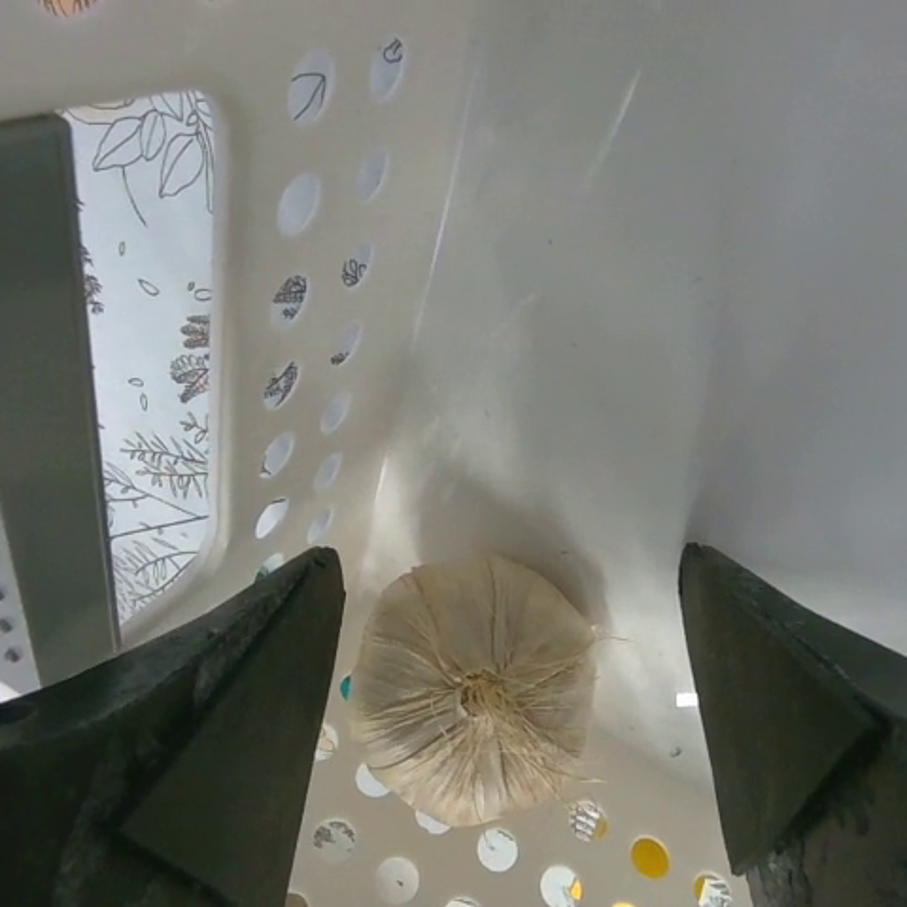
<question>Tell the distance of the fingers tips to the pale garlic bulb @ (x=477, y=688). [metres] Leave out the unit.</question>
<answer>0.023</answer>
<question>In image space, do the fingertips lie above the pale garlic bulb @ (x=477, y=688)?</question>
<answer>yes</answer>
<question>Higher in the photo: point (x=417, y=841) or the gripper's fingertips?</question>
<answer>the gripper's fingertips</answer>
